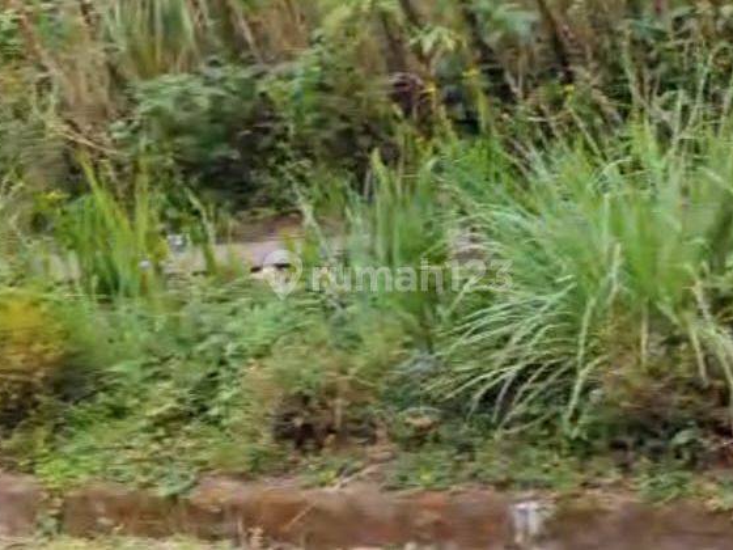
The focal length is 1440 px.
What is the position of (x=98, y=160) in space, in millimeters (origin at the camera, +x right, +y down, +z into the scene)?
(-1338, -573, 7219)

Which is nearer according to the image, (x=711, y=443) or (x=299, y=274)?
(x=711, y=443)

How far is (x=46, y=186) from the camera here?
722 cm

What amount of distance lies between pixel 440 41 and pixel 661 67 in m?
1.05

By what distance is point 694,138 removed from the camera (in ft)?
17.3

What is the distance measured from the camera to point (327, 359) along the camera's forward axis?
5.08 meters

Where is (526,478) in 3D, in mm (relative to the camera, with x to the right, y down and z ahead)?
(534, 678, 4790)

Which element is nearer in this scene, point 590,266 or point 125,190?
point 590,266

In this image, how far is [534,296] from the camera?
488cm

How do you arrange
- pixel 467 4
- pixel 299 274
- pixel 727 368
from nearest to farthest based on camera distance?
pixel 727 368 → pixel 299 274 → pixel 467 4

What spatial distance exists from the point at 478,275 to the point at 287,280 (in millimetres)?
973

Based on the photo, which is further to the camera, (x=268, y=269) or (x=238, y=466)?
(x=268, y=269)

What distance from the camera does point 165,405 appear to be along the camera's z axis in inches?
212

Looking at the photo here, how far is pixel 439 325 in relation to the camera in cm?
522

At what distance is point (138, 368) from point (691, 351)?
217cm

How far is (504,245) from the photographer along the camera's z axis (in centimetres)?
511

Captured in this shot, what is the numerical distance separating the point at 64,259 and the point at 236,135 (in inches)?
54.8

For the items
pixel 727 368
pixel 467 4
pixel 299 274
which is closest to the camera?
pixel 727 368

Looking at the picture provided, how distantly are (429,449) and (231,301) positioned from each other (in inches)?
50.5

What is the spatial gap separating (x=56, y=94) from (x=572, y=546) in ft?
13.0

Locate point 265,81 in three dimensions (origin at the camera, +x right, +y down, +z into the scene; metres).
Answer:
(-0.51, -0.97, 7.27)

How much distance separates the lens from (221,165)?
7297mm

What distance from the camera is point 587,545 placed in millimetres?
4689
